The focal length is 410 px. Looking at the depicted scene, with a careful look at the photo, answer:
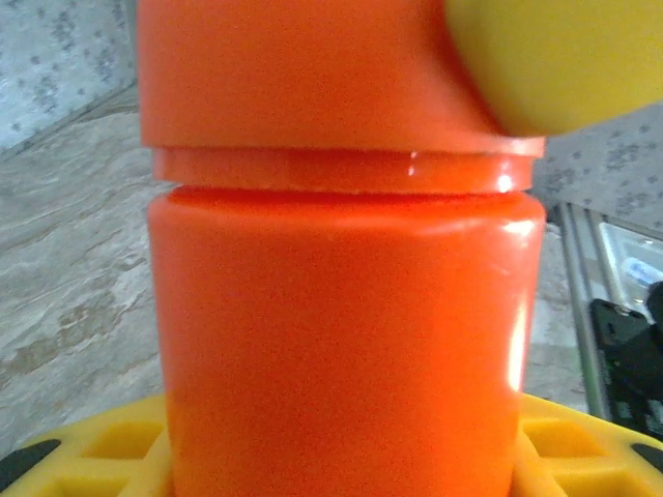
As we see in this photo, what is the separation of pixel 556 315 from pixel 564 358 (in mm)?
62

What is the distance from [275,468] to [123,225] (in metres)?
0.466

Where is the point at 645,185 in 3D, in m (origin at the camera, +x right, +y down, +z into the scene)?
(0.470, -0.096, 0.611)

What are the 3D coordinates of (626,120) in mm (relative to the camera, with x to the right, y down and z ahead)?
(403, -179, 559)

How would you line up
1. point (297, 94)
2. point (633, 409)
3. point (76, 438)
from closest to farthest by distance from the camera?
point (297, 94) → point (76, 438) → point (633, 409)

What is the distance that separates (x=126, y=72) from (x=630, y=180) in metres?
0.820

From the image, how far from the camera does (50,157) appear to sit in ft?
1.651

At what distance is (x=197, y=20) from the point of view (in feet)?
0.137

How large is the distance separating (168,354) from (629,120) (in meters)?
0.690

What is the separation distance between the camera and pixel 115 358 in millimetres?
347

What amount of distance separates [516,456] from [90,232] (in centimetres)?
47.8

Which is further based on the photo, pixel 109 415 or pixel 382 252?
pixel 109 415

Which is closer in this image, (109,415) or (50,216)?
(109,415)

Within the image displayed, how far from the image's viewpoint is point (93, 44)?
58.5 cm

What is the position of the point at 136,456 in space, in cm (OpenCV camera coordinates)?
(-3.4, 3.6, 6.9)

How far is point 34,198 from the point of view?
17.87 inches

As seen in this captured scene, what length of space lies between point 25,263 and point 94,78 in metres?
0.349

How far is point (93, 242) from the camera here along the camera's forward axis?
1.402 feet

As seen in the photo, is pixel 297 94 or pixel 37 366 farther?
pixel 37 366

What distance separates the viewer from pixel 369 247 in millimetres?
43

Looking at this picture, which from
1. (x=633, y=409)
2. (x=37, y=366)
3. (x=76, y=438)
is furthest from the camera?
(x=633, y=409)

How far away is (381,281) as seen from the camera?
0.142ft

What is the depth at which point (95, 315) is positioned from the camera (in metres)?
0.372
